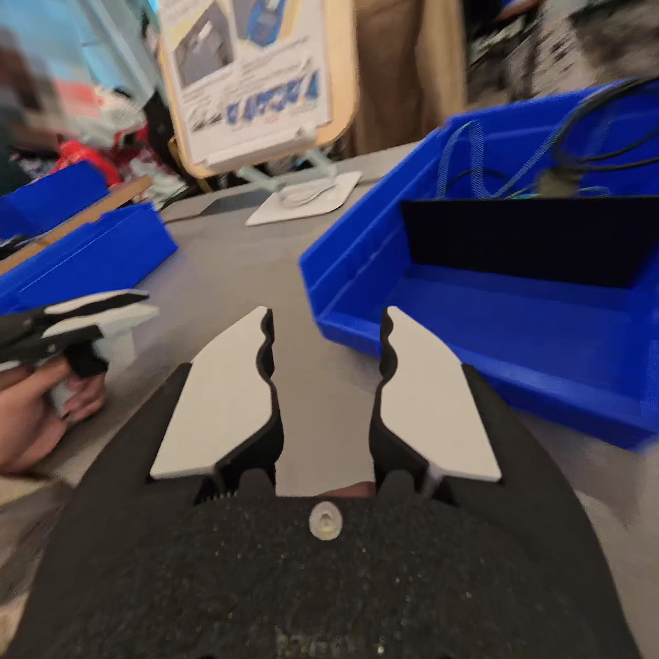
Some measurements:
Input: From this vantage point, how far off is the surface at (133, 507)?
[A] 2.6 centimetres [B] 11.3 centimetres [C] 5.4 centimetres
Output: C
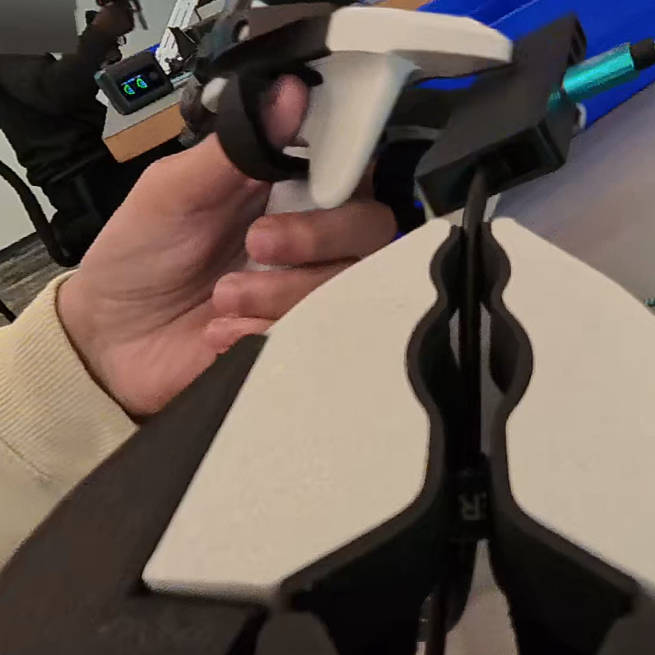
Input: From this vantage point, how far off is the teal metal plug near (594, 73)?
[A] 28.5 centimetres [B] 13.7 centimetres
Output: B
